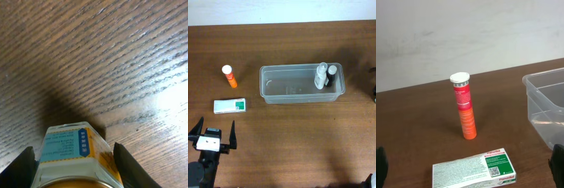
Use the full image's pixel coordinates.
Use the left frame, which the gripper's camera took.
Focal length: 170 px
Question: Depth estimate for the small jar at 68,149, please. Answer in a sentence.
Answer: The distance from the camera to the small jar at 68,149 is 0.074 meters.

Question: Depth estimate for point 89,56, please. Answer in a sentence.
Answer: The distance from the camera to point 89,56 is 0.086 meters.

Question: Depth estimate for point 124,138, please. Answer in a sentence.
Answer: The distance from the camera to point 124,138 is 0.109 meters.

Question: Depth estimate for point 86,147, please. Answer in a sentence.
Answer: The distance from the camera to point 86,147 is 0.075 meters.

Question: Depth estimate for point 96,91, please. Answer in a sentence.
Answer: The distance from the camera to point 96,91 is 0.094 meters.

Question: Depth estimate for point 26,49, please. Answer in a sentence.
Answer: The distance from the camera to point 26,49 is 0.080 meters.

